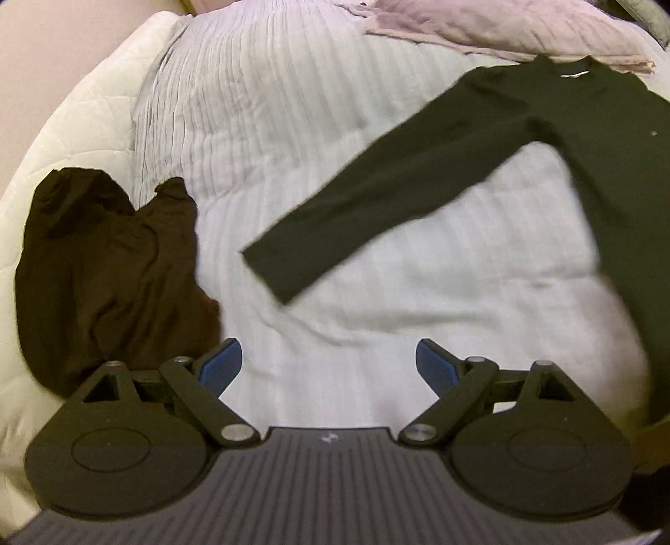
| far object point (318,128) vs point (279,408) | point (318,128) |
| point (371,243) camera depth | 12.9 inches |
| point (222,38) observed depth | 18.5 inches |
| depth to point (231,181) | 17.4 inches |
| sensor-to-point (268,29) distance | 16.8 inches |
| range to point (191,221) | 17.0 inches |
